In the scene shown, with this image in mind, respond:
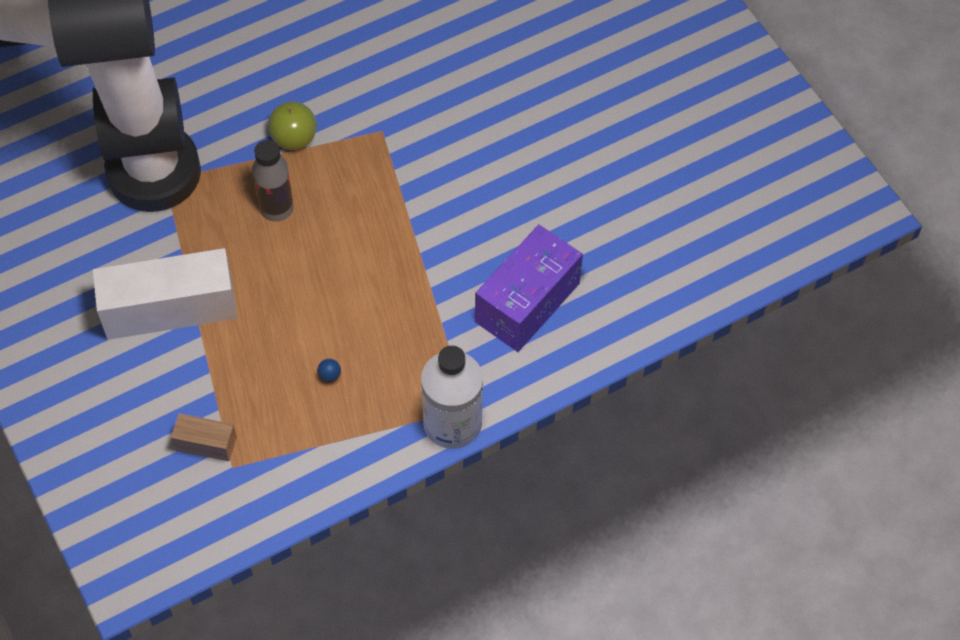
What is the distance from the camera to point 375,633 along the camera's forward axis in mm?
2661

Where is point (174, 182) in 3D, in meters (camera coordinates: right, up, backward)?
(-0.379, 0.171, -2.216)

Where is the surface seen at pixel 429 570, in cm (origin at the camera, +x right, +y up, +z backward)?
(-7.7, -38.0, -271.0)

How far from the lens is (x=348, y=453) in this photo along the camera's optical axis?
207.8 cm

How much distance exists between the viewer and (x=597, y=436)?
282.0 centimetres

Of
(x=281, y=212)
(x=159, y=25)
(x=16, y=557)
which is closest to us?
(x=281, y=212)

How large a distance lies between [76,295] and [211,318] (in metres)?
0.173

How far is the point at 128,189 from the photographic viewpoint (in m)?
2.211

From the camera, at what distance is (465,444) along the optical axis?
2080 millimetres

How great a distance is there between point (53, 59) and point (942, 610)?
151.5 centimetres

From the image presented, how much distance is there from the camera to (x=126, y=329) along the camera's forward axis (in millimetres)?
2135

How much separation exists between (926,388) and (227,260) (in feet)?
4.143

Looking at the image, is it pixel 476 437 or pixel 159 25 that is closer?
pixel 476 437

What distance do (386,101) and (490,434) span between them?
1.624 feet

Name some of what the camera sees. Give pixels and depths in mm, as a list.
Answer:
- block [204,437]: 2048 mm
- ball [329,370]: 2100 mm

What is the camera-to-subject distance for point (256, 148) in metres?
2.132

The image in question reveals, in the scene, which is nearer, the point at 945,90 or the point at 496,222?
the point at 496,222

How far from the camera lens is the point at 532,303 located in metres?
2.093
